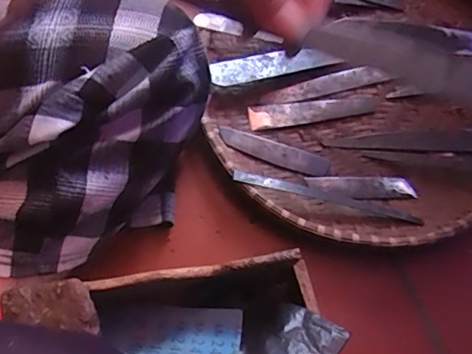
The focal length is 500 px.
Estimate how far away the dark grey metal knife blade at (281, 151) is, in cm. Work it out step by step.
Endpoints: (219, 136), (329, 170)
Physical size ≈ 11.6 cm
Size in the image = sqrt((329 - 219)^2 + (170 - 136)^2) = 115 px
Depth = focal length * physical size / size in the image = 500 * 11.6 / 115 = 50.4 cm
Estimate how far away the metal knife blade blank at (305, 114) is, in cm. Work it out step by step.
Endpoints: (248, 120), (377, 104)
Physical size ≈ 13.5 cm
Size in the image = sqrt((377 - 248)^2 + (120 - 104)^2) = 130 px
Depth = focal length * physical size / size in the image = 500 * 13.5 / 130 = 51.9 cm
